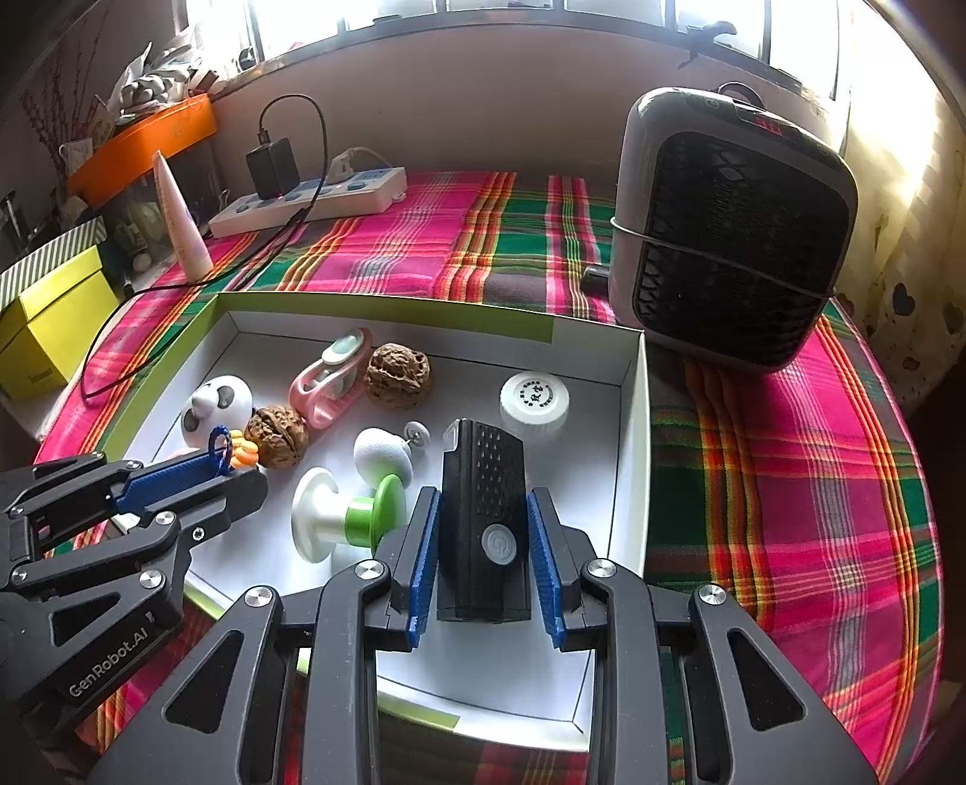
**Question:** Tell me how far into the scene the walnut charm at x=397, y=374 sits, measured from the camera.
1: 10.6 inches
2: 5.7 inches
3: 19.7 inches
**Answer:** 2

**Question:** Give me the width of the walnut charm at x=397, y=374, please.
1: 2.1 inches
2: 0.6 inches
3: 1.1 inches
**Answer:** 3

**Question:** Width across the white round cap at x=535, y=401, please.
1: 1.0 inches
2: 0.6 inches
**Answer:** 1

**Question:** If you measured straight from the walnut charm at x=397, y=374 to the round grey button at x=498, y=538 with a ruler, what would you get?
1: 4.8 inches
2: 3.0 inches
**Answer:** 2

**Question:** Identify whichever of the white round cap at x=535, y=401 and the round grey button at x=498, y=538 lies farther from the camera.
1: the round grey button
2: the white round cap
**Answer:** 2

